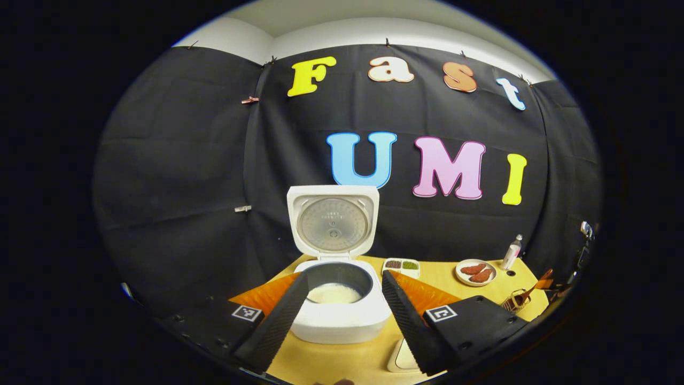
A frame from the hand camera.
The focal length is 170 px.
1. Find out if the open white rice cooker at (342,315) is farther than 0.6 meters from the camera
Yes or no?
no
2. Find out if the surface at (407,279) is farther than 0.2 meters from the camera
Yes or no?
no
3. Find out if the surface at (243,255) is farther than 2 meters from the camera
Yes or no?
no
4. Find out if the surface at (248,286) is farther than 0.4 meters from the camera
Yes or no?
yes
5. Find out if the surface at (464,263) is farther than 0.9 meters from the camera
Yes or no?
no
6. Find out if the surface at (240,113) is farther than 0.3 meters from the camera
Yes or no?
yes
